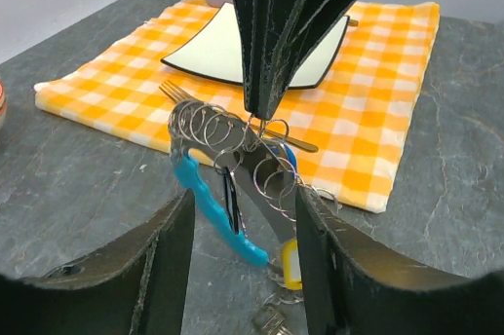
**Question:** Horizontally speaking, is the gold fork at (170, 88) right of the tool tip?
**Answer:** nope

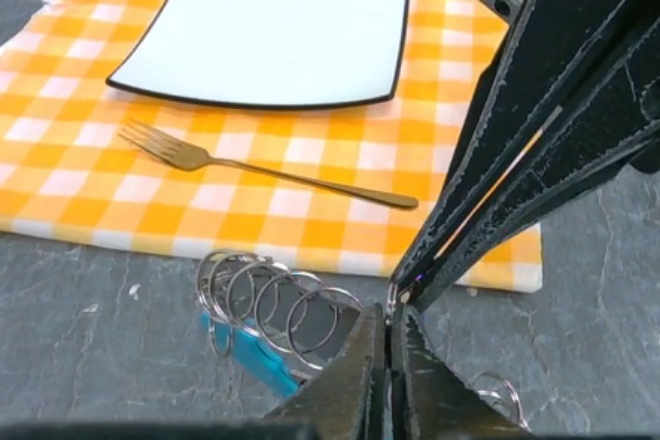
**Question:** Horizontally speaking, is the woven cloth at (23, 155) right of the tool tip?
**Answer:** nope

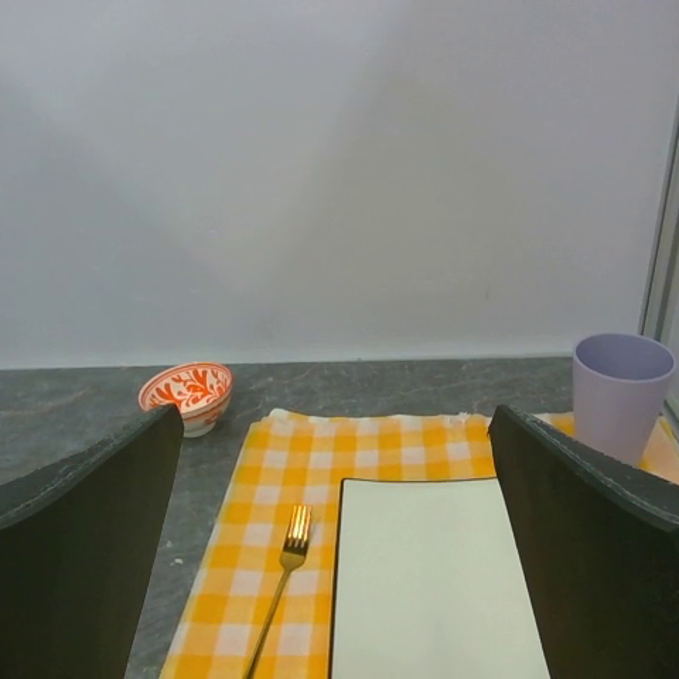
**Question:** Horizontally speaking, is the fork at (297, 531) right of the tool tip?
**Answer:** nope

